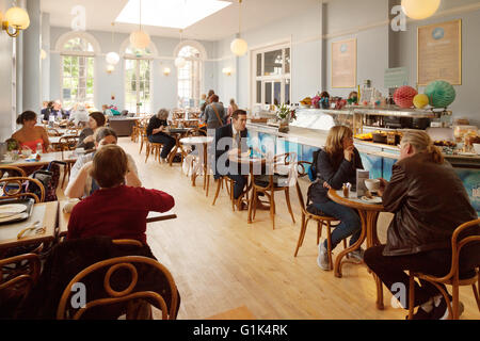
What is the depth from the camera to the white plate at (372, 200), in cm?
289.3
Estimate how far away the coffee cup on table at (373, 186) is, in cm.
291.8
